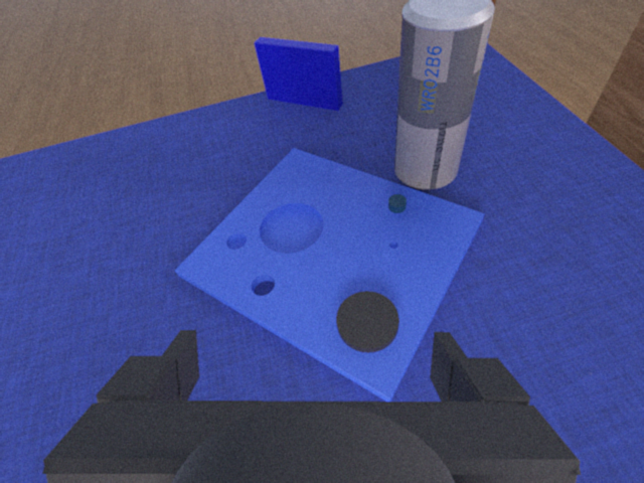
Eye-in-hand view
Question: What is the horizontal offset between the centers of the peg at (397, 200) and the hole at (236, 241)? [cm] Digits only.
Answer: 12.8

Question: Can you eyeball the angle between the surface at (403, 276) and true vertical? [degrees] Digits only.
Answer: 90

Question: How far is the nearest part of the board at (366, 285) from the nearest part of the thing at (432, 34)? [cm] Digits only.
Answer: 0.5

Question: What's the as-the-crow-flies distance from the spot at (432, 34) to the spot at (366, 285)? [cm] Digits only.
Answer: 15.7

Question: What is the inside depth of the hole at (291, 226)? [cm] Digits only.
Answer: 0.7

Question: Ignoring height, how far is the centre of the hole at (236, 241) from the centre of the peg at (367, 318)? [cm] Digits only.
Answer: 12.1

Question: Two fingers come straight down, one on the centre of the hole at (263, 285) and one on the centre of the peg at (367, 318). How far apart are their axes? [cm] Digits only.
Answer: 7.8

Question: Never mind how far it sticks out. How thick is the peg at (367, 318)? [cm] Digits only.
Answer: 3.9

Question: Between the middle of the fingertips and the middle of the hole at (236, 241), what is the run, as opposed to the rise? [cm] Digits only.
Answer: 13.7

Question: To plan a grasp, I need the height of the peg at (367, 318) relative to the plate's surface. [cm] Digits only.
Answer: 0.7

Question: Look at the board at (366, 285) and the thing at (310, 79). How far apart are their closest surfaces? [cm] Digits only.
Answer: 7.4

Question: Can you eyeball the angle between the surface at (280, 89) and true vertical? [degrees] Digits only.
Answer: 0

